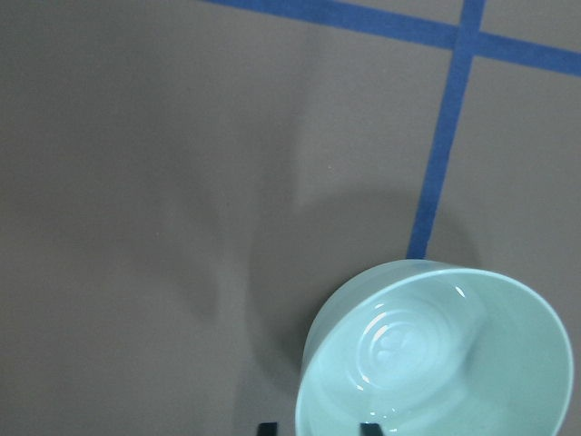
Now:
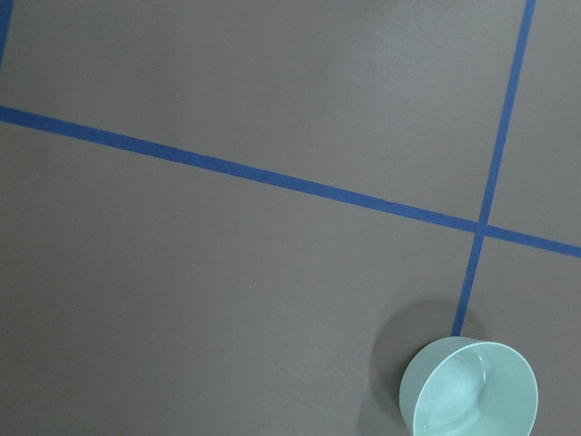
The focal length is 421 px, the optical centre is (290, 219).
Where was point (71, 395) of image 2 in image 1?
out of view
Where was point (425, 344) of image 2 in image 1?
[355, 275]
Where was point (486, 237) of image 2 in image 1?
[477, 58]
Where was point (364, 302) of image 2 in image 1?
[222, 200]
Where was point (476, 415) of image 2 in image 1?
[455, 397]
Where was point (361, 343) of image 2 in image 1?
[226, 276]
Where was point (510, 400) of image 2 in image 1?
[520, 375]
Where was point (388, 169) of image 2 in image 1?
out of view
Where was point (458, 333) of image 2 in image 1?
[422, 254]
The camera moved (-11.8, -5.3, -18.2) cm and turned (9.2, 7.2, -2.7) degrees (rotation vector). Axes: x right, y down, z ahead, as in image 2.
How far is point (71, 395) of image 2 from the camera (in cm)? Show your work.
Match in image 1: out of view, so can't triangulate
Depth ≈ 31.5 cm
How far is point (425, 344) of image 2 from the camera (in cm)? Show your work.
Match in image 1: (355, 275)
Lens distortion: small
Without the rotation = (355, 275) rotated by (-9.2, -7.2, 2.7) degrees = (298, 347)
Shift in x = 298 − 425 = -127 px
Pixels from centre = 298 − 290 = 8 px
Depth = (focal length × move right − pixels from centre × move ahead) / shift = (421 × (-11.8) − 8 × (-18.2)) / (-127) = (-4967.8 − (-145.6)) / (-127) = -4822.2 / (-127) = 38.0 cm
